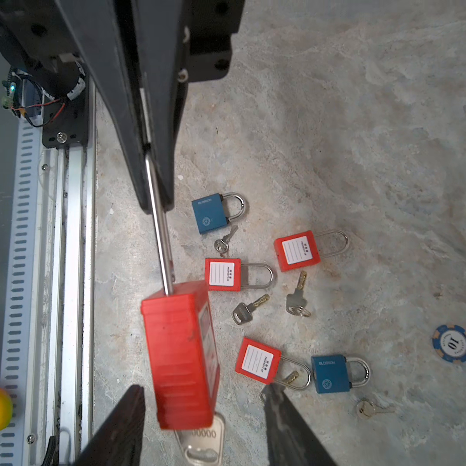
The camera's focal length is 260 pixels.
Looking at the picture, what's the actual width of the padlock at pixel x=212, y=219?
~43 millimetres.
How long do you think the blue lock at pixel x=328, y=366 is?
~65 millimetres.
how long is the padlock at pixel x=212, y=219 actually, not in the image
~73 millimetres.
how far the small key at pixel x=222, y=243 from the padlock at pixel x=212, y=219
~34 millimetres.
